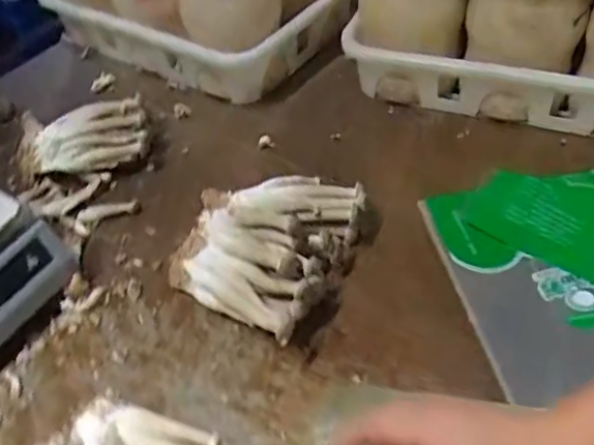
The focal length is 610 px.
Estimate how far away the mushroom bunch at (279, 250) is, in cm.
63.0
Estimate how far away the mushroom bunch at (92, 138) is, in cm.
76.6
